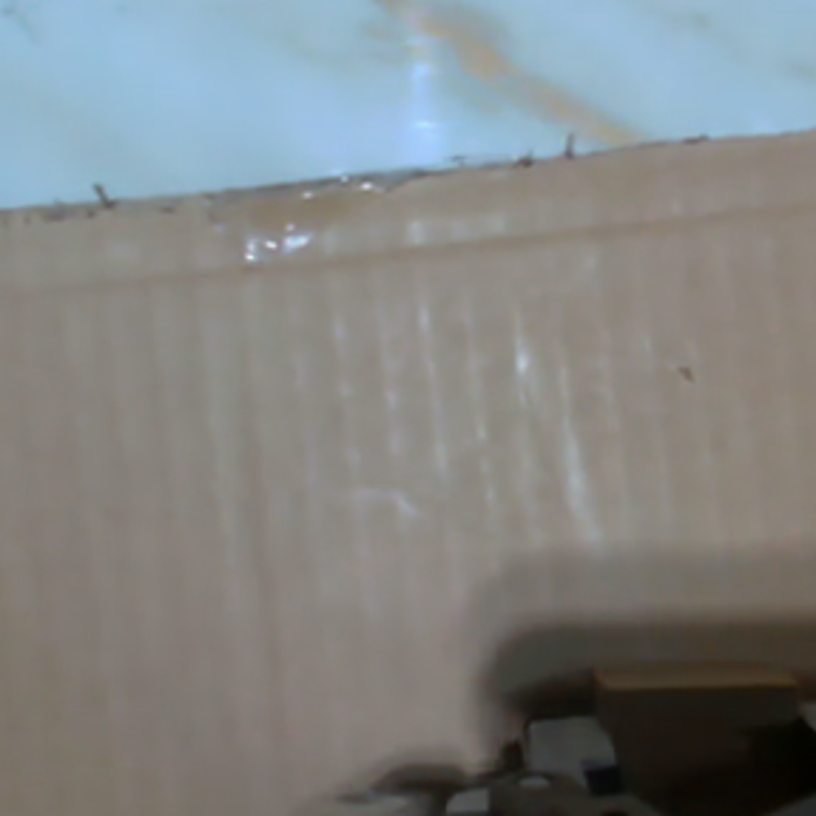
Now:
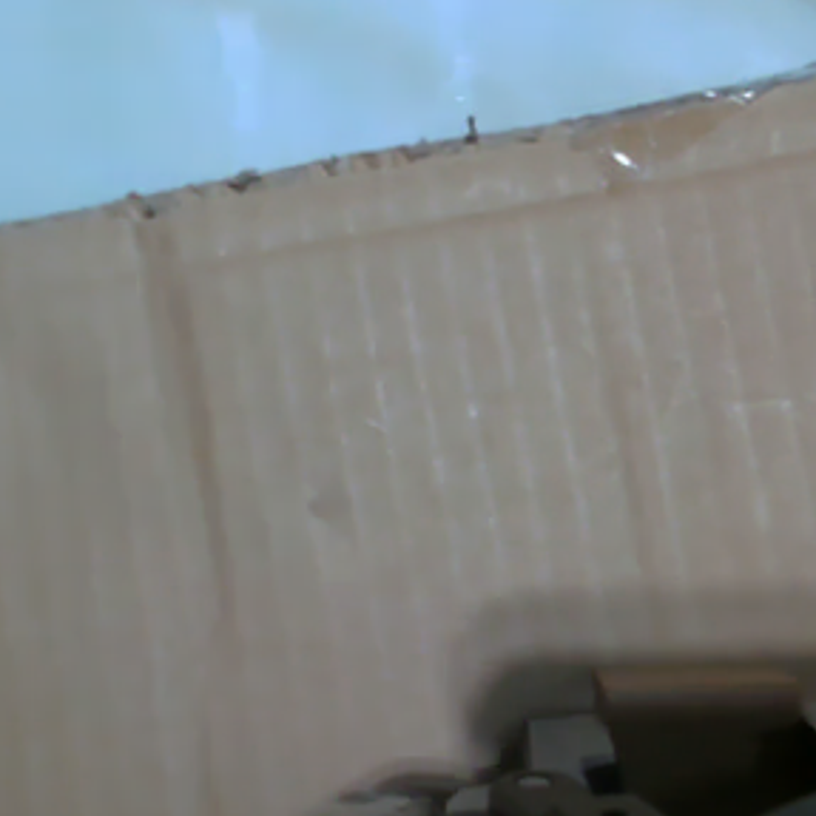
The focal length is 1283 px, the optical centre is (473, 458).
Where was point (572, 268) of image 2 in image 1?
[201, 344]
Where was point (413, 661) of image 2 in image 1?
[14, 724]
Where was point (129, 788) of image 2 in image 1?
out of view
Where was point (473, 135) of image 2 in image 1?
[107, 200]
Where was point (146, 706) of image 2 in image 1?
out of view
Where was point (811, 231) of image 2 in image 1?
[440, 324]
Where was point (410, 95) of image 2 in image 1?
[54, 155]
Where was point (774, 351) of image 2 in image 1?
[394, 439]
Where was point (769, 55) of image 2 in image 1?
[415, 143]
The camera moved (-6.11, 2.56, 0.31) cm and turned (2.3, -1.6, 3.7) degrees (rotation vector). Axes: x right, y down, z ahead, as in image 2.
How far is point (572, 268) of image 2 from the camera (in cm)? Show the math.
In image 1: (201, 344)
Lens distortion: small
With the camera's turn undone = (201, 344) rotated by (-2.3, 1.6, -3.7) degrees = (234, 413)
Disparity in x = 234 - 572 = -338 px
Pixels from centre = 234 - 473 = -239 px
Depth = (focal length * move right - pixels from centre * move ahead) / disparity = (1283 * (-6.11) - (-239) * 0.31) / (-338) = (-7839.13 - (-74.09)) / (-338) = -7765.04 / (-338) = 23.0 cm
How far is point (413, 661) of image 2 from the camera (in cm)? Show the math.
In image 1: (14, 724)
Lens distortion: small
With the camera's turn undone = (14, 724) rotated by (-2.3, 1.6, -3.7) degrees = (70, 803)
Disparity in x = 70 - 413 = -343 px
Pixels from centre = 70 - 473 = -403 px
Depth = (focal length * move right - pixels from centre * move ahead) / disparity = (1283 * (-6.11) - (-403) * 0.31) / (-343) = (-7839.13 - (-124.93)) / (-343) = -7714.2 / (-343) = 22.5 cm
